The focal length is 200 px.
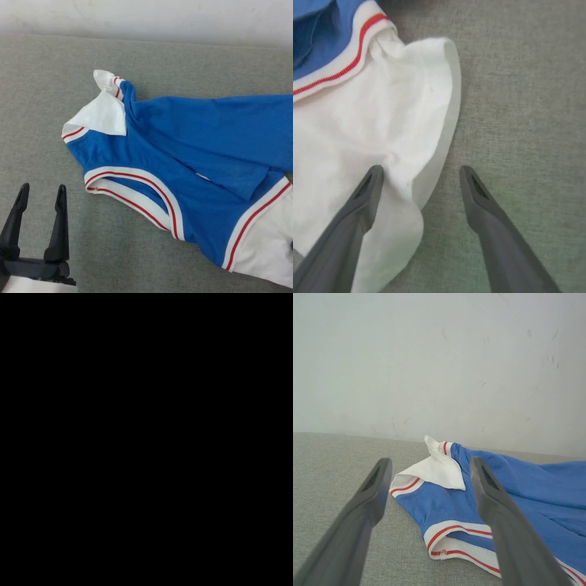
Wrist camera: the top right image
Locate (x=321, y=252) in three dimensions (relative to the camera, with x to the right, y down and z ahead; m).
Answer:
(-0.037, 0.033, 0.058)

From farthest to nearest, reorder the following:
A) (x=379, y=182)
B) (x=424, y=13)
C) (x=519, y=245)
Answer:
(x=424, y=13) → (x=379, y=182) → (x=519, y=245)

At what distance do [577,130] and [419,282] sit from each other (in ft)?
0.391

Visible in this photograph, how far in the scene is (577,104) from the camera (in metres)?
0.118

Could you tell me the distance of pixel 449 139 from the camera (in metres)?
0.112

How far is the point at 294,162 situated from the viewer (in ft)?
0.369

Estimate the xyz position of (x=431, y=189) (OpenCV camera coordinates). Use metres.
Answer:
(-0.004, 0.024, 0.110)

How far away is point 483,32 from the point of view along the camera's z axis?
0.437 ft

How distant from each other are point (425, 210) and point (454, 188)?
2.1 cm

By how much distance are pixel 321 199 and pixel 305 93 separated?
6.3 centimetres

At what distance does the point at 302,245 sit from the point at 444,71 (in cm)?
12.7

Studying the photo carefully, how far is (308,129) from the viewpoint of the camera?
0.111 m

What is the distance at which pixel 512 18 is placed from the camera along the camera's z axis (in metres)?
0.135

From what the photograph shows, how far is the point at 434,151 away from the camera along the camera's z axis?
0.104m

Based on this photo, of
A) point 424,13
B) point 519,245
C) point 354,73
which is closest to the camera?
point 519,245

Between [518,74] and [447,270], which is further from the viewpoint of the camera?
[518,74]

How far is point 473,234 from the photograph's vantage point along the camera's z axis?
10.6 cm

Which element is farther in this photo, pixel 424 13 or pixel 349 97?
pixel 424 13

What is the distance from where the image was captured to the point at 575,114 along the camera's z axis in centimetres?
11.6

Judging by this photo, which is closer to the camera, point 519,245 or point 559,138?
point 519,245

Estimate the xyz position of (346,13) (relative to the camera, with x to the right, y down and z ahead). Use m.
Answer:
(-0.054, -0.077, 0.116)

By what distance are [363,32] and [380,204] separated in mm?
96
